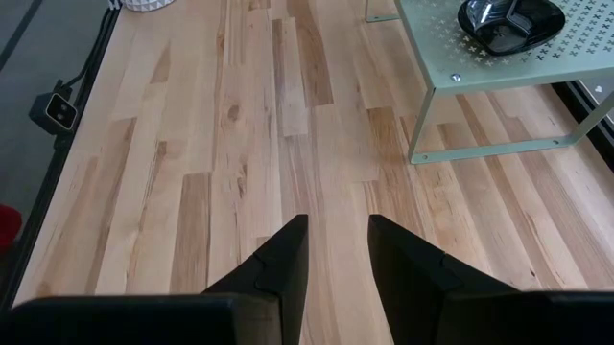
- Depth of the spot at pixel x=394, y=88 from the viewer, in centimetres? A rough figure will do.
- Depth: 47 cm.
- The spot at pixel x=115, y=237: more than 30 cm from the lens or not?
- Yep.
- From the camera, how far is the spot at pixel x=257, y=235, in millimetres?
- Approximately 368 mm.
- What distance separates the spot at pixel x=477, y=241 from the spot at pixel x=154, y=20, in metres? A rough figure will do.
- It comes to 0.67 m.
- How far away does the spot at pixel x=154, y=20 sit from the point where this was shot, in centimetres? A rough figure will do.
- I'd say 60 cm.
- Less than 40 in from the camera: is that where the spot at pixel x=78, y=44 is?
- Yep.
